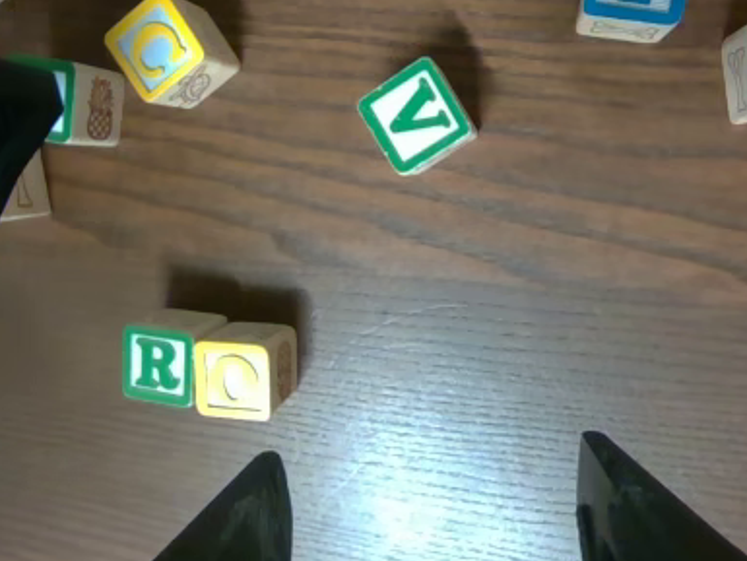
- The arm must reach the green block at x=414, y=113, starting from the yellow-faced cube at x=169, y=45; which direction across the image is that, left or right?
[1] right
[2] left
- 1
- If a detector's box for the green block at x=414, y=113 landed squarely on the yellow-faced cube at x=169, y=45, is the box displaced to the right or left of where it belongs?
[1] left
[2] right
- 1
